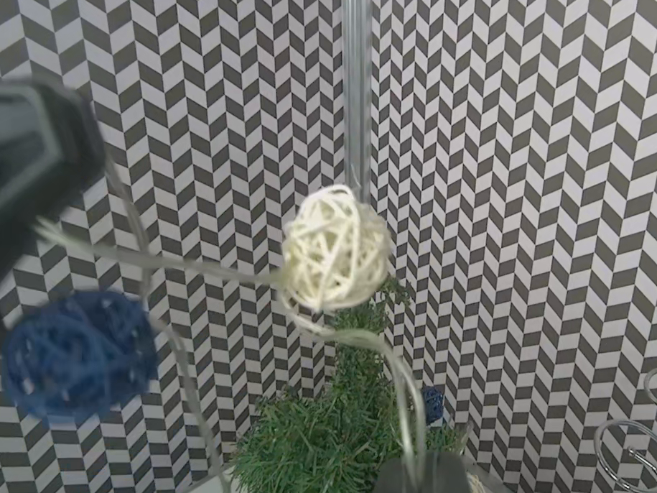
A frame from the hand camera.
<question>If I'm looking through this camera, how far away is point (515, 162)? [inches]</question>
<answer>Looks like 21.7 in.</answer>
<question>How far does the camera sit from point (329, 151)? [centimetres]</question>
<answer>Approximately 80.2 cm.</answer>
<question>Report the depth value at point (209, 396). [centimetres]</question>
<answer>Depth: 78.5 cm.</answer>
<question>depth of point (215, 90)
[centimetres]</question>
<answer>Looks like 64.1 cm.</answer>
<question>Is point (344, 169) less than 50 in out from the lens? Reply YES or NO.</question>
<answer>YES</answer>
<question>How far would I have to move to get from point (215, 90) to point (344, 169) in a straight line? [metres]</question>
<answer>My estimate is 0.263 m.</answer>
